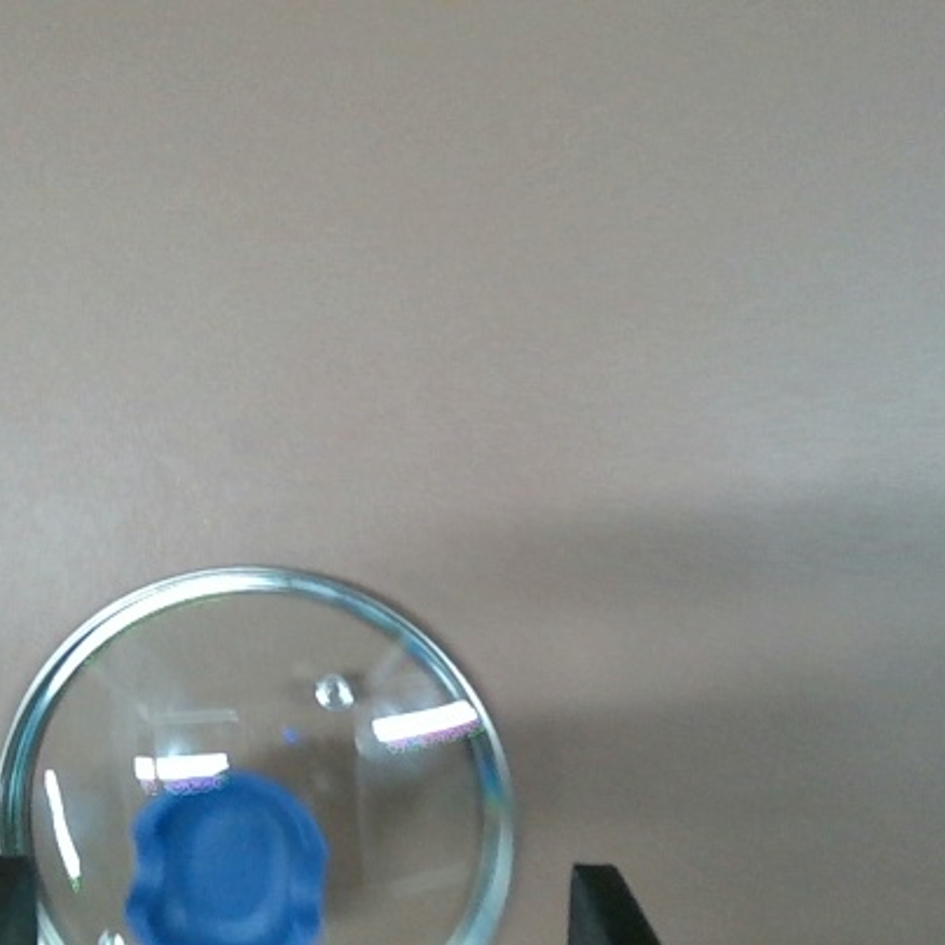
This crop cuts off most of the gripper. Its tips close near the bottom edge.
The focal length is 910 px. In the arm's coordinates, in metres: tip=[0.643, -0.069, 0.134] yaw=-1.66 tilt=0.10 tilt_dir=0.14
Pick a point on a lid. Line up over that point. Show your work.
Lid: at (251, 789)
Where the gripper would land: (340, 765)
Error right in the image: about -0.022 m
Error up in the image: about 0.005 m (measured in the arm's xy plane; from this camera angle, the point appears below the landing spot)
Image right, in the arm's axes = (cos(yaw), sin(yaw)) = (cos(-1.66), sin(-1.66)) = (-0.089, -0.996)
Image up, in the arm's axes = (-sin(yaw), cos(yaw)) = (0.996, -0.089)
Move = error right * image right + error up * image up = -0.022 * (-0.089, -0.996) + 0.005 * (0.996, -0.089) = (0.007, 0.021) m
Target = tip + move = (0.643, -0.069) + (0.007, 0.021) = (0.650, -0.048) m
Length of the move = sqrt(0.007^2 + 0.021^2) = 0.022 m
Lined up already (within 0.02 m)? 0.022 >= 0.02, so no
